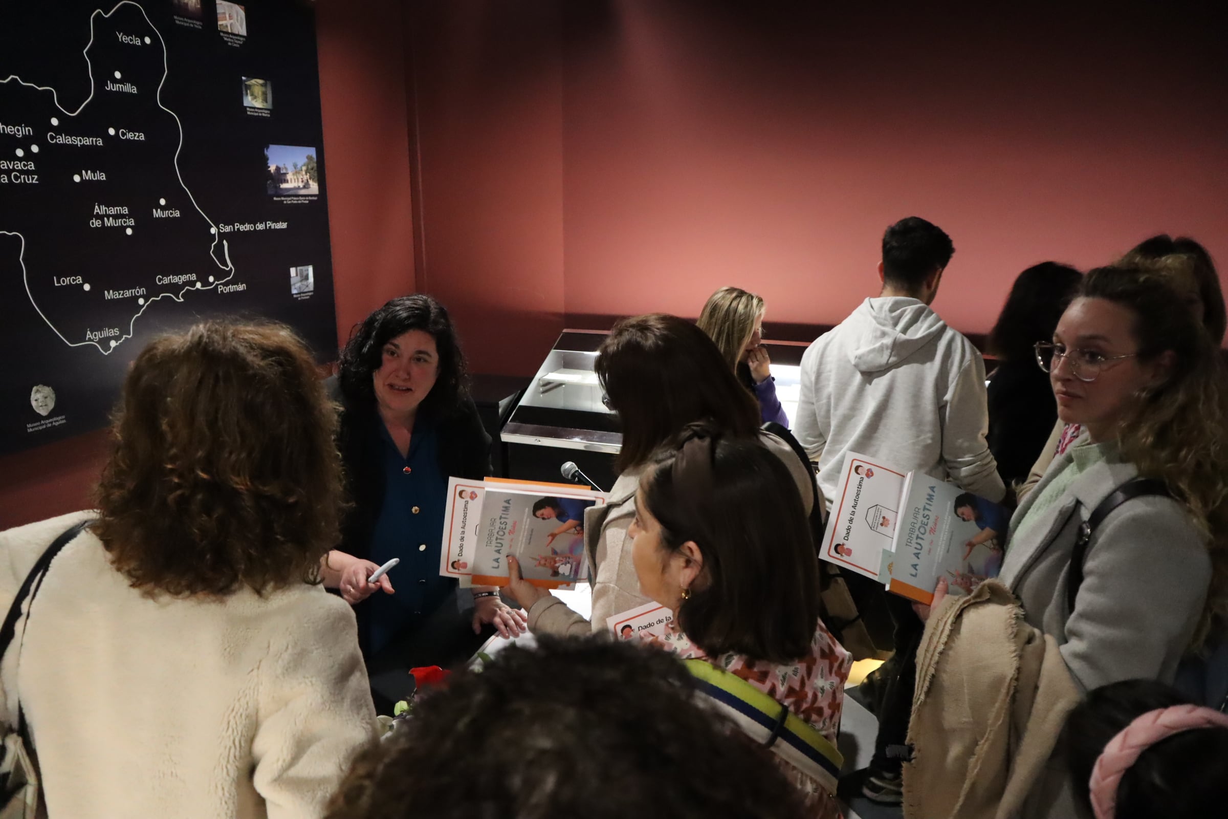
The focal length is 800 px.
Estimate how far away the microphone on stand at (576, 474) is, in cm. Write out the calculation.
Edges: (568, 461), (602, 492)
Physical span: about 11.2 cm
Span in the image = sqrt((602 - 568)^2 + (492 - 461)^2) = 46 px
Depth = focal length * physical span / span in the image = 800 * 11.2 / 46 = 194.8 cm
